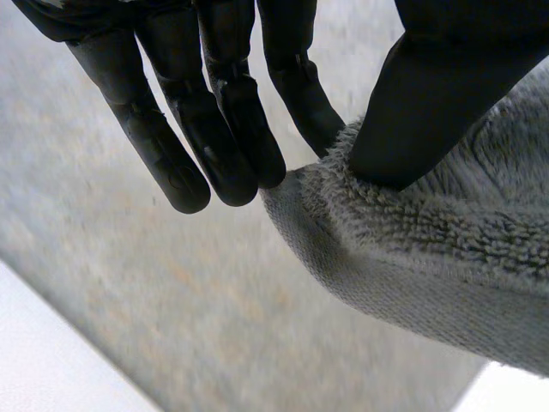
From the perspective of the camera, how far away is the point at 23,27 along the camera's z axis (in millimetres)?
713

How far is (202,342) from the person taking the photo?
0.677 metres

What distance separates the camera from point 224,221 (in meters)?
0.700

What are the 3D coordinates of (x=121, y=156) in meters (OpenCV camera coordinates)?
(-0.321, -0.109, 0.700)

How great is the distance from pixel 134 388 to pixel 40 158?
0.511 m

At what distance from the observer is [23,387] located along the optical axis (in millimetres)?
610

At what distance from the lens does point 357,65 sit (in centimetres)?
70.6

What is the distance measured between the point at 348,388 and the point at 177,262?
1.413 feet

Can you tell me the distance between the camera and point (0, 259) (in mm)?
686

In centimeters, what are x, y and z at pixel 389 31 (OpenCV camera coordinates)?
(24.0, -37.5, 70.6)

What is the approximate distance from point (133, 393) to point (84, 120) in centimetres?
56.9

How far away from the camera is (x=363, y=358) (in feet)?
2.244

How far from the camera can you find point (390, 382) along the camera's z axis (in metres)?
0.680

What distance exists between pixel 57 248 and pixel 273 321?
469 mm

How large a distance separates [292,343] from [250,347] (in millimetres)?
87

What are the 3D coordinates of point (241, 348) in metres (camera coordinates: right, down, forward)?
(-0.068, 0.283, 0.677)

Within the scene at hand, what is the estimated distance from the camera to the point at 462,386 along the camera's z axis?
0.683 meters

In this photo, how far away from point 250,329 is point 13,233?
528 millimetres
